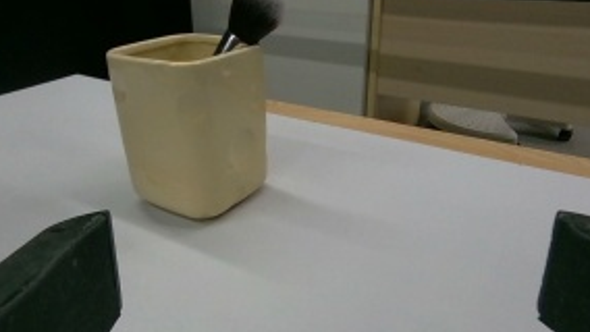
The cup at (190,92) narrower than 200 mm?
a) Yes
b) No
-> a)
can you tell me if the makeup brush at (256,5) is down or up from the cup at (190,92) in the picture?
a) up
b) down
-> a)
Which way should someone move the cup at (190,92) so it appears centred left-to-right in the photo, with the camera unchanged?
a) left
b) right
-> b)
